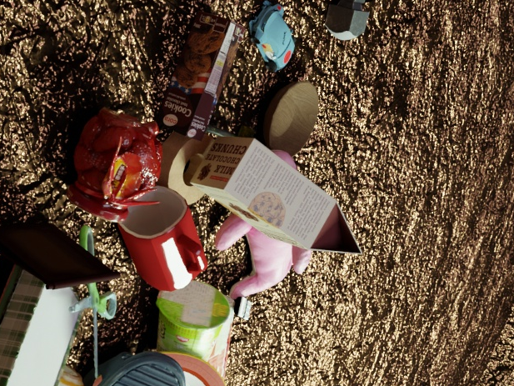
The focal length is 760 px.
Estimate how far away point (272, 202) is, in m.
0.907
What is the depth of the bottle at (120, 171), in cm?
80.3
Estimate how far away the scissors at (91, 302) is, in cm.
86.5
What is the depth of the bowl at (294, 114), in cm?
108.5
